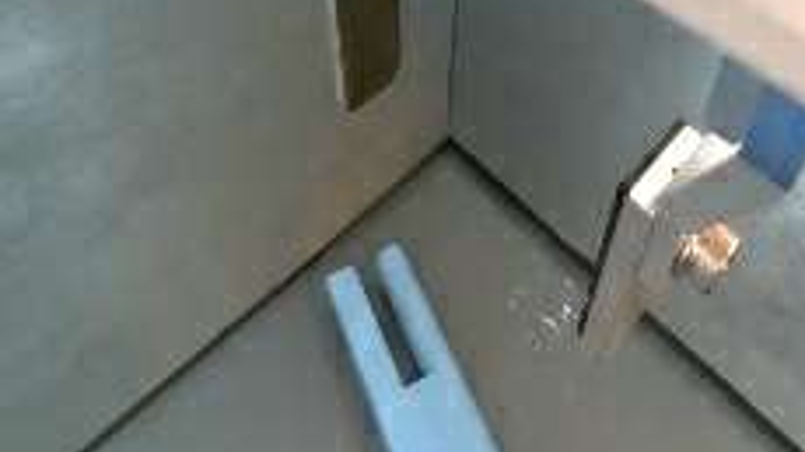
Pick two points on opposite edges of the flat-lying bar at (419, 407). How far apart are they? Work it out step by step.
Real size ≈ 5.1 cm
Opposite edges: (374, 425), (465, 389)
Apparent size = √((465 − 374)² + (425 − 389)²) = 98 px
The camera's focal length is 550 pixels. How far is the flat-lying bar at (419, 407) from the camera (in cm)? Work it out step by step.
Depth = focal length × real size ÷ apparent size = 550 × 5.1 ÷ 98 = 28.6 cm
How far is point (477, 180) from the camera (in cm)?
40.3
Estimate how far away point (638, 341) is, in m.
0.338
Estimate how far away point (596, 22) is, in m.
0.358
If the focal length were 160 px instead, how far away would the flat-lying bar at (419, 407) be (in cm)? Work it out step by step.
Depth = focal length × real size ÷ apparent size = 160 × 5.1 ÷ 98 = 8.3 cm
